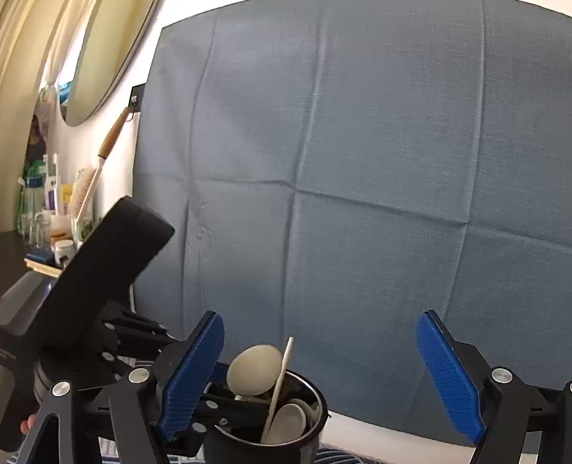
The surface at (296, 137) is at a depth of 36.1 centimetres.
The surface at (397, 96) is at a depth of 29.7 centimetres.
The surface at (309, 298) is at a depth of 37.4 centimetres.
